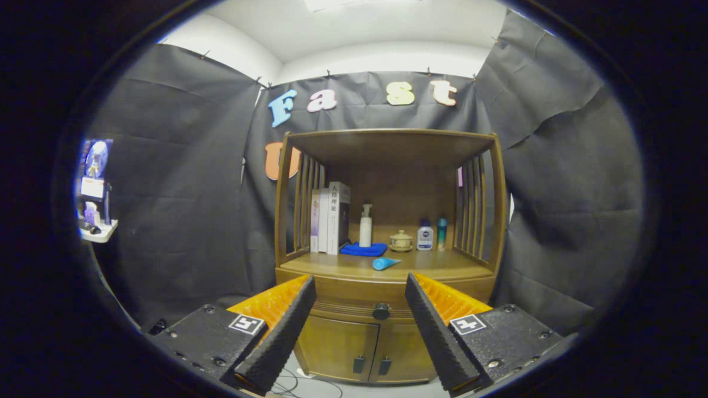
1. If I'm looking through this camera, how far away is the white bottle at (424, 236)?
0.625 m
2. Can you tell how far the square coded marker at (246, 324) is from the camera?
0.058 m
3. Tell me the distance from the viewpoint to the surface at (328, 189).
0.604 m
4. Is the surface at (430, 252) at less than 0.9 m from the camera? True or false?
true
